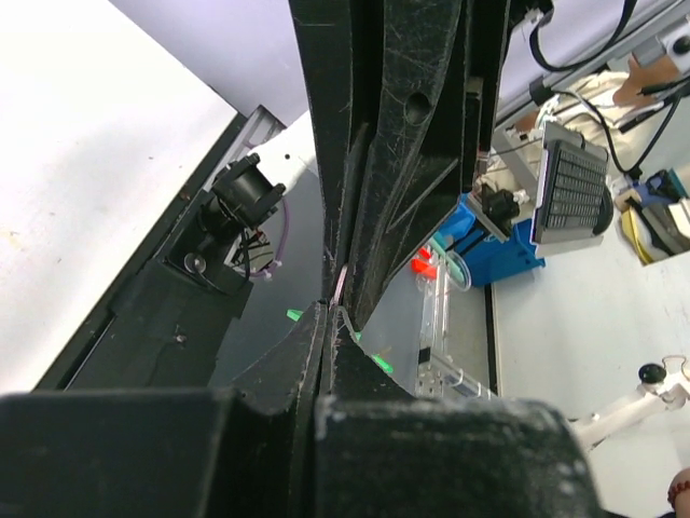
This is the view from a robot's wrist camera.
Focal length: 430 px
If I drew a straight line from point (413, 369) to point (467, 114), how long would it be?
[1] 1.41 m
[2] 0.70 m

[2] 0.70 m

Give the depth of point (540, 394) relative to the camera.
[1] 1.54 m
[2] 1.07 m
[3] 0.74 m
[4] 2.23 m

[4] 2.23 m

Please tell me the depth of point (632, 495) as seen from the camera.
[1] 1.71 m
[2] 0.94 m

[1] 1.71 m

